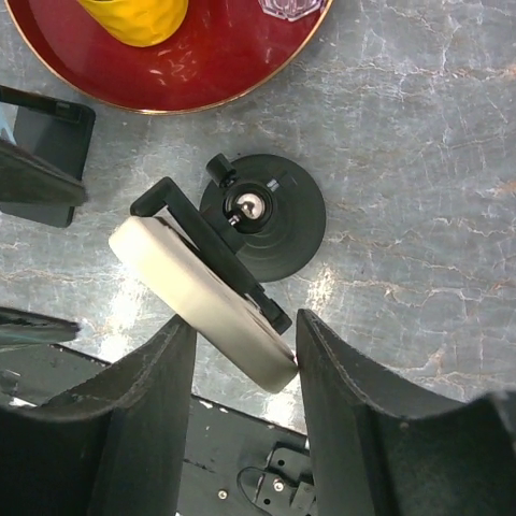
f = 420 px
(1) Is the yellow cup positioned to the left or right of the gripper in this frame? Use a full sentence.
Solution: The side of the gripper that the yellow cup is on is the left.
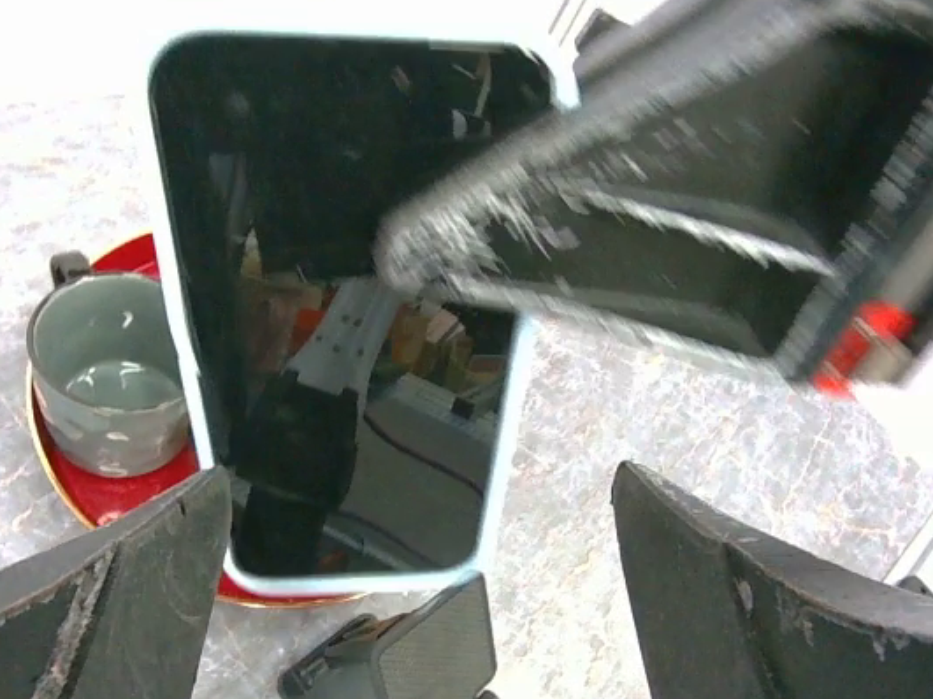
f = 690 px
(2) Is the phone at (355, 403) positioned to the left or right of the gripper in this frame? Use a full sentence.
Solution: The side of the gripper that the phone at (355, 403) is on is the left.
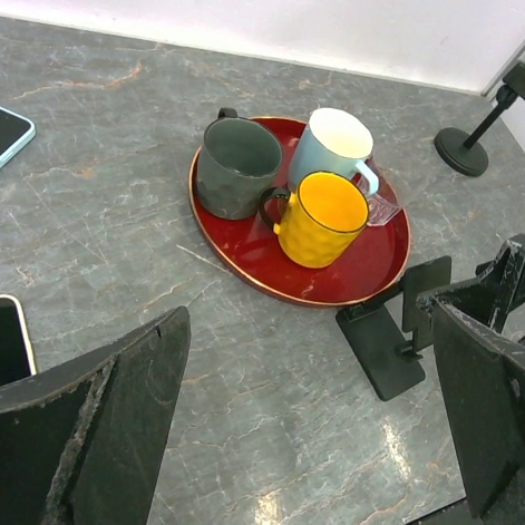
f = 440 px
(3) Is the grey mug positioned to the left or right of the gripper in this frame? Use a full sentence.
Solution: The side of the gripper that the grey mug is on is the left.
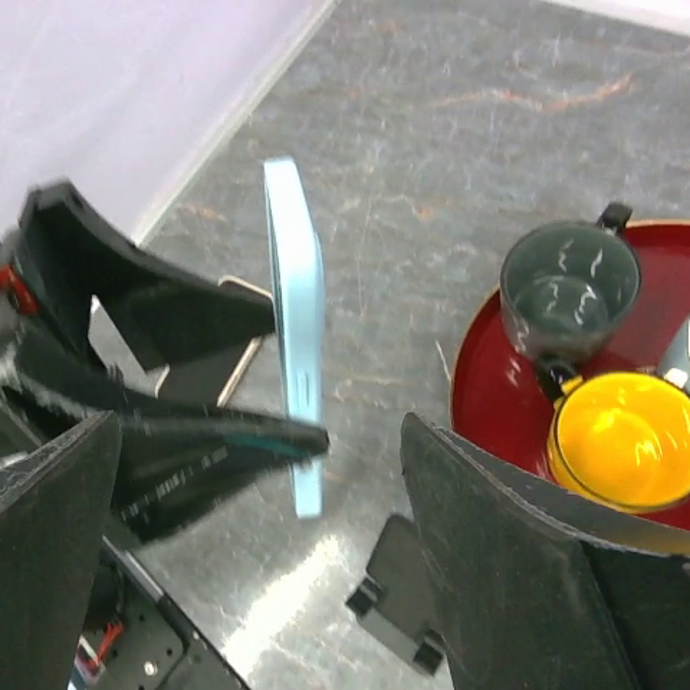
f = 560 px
(4) Is the phone at (209, 380) positioned to the left or right of the gripper in this frame? Use a full sentence.
Solution: The side of the gripper that the phone at (209, 380) is on is the left.
